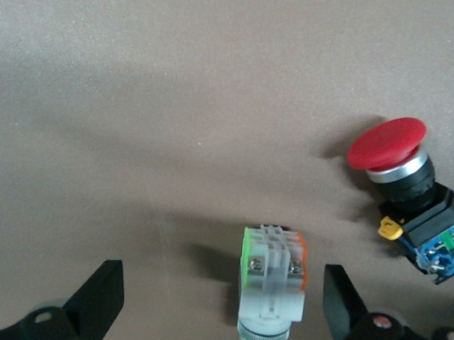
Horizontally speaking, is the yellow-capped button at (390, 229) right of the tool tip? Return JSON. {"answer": true}
